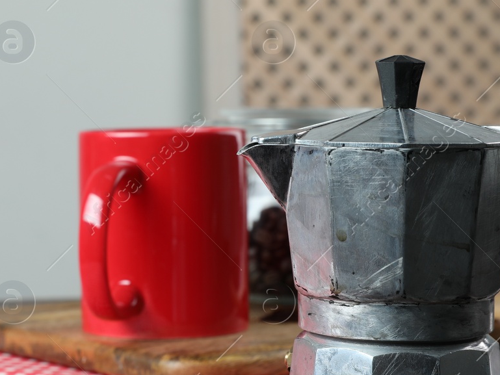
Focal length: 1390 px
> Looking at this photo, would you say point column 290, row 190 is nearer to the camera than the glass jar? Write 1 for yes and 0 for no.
1
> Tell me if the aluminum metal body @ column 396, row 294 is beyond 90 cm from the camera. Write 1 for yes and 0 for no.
0
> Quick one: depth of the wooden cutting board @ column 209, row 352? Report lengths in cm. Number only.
64.3
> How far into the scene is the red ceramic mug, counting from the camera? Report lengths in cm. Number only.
67.5
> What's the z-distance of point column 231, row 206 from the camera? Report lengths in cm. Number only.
68.9
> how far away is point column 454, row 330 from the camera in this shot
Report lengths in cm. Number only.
51.3
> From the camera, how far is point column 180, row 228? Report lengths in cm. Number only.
67.6
